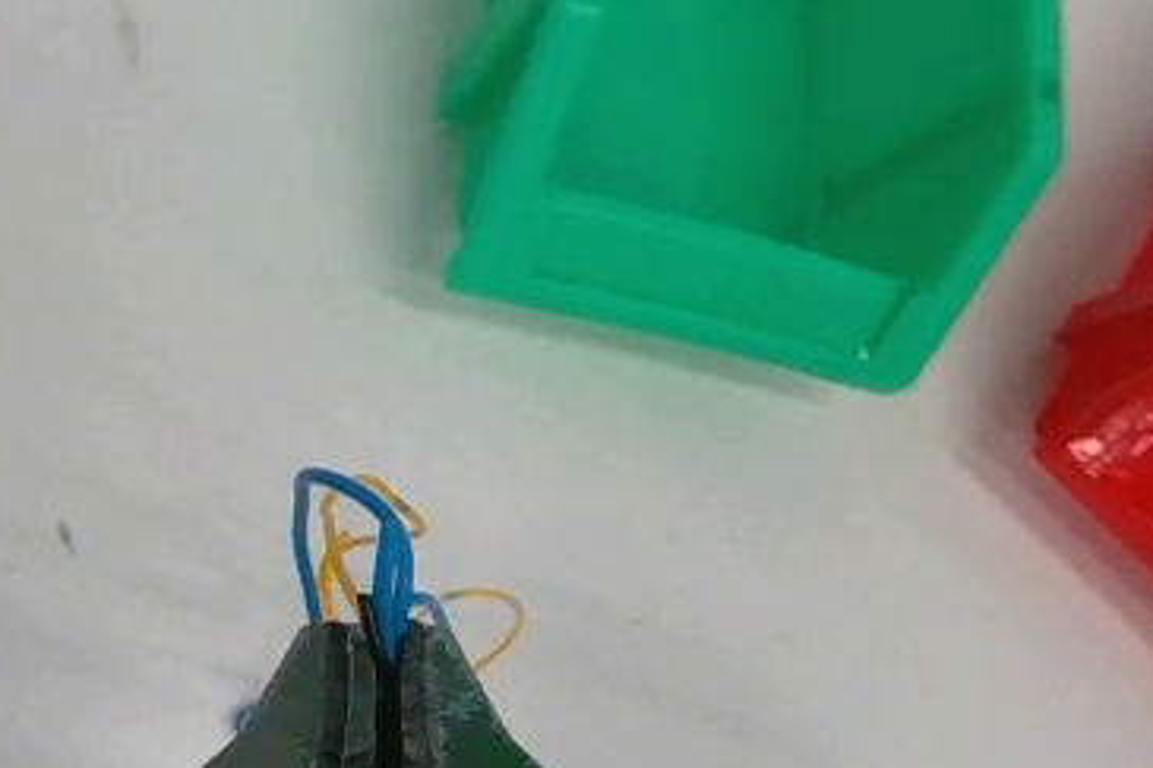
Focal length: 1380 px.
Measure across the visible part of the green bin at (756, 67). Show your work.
Physical span ≈ 13.2 cm
Opposite edges: (459, 55), (1059, 55)
Span in the image = 1059 - 459 = 600 px
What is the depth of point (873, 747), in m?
0.346
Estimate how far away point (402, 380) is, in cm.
32.3
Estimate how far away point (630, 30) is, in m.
0.360
